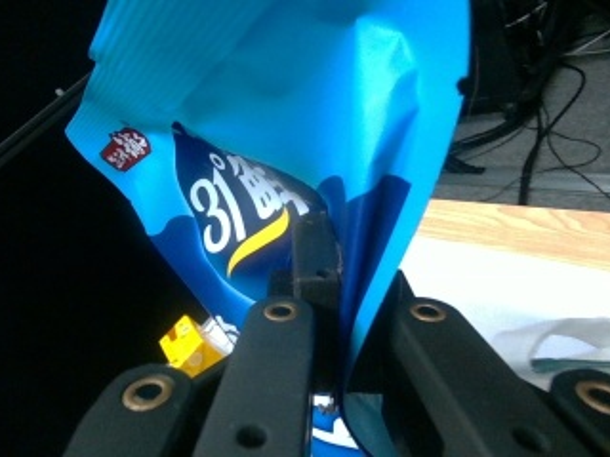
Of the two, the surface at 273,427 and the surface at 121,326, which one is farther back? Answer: The surface at 121,326 is the farther one.
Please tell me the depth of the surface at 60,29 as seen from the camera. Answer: 101.7 cm.
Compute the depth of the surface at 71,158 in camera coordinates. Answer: Its depth is about 101.6 cm.
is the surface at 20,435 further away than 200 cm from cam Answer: no
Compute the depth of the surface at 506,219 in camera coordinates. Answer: The depth is 48.3 cm.
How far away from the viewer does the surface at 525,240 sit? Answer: Roughly 44.8 cm from the viewpoint.
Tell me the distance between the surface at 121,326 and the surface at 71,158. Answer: Around 46.4 cm, point to point.
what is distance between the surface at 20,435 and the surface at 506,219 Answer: The distance is about 120.4 cm.
